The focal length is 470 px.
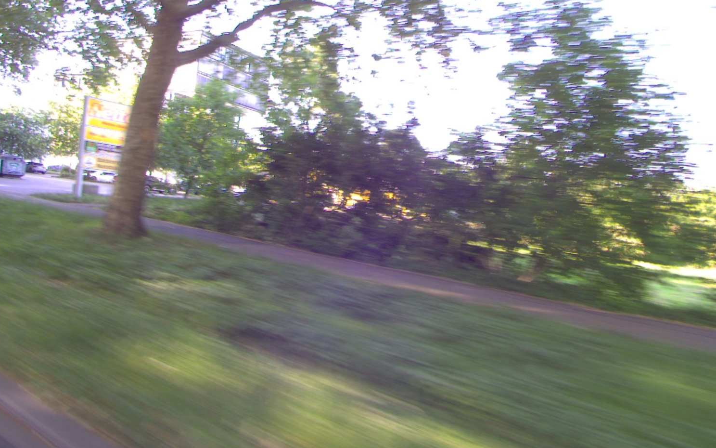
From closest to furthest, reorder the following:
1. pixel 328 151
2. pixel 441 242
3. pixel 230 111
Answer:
pixel 441 242 → pixel 328 151 → pixel 230 111

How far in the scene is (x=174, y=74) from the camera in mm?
10713

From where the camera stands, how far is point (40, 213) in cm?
1272

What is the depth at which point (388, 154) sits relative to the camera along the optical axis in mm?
14131

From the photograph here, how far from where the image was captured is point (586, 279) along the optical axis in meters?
13.3

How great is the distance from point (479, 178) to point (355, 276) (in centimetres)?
587

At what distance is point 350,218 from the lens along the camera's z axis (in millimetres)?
14966

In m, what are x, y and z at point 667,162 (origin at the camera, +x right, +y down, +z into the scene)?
(6.43, -1.23, 9.44)

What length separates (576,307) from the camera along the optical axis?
903 cm

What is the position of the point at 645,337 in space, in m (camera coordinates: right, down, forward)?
(4.18, 1.58, 6.66)

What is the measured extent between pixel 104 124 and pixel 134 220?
1593cm

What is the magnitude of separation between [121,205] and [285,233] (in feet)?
18.3

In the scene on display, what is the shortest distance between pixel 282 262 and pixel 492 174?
22.3 feet

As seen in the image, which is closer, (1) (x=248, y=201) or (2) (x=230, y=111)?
(1) (x=248, y=201)

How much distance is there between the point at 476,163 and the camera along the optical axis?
1225 cm

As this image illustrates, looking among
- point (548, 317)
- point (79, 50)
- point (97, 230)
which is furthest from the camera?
point (79, 50)

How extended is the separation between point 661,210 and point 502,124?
199 inches

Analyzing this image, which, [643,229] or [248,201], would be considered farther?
[248,201]

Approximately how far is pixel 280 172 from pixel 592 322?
12.4 metres

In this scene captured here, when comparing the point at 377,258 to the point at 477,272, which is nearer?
the point at 477,272

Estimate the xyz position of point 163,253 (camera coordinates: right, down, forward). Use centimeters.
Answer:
(-367, 53, 931)

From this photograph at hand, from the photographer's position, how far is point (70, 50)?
2332cm

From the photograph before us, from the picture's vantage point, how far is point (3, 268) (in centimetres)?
698
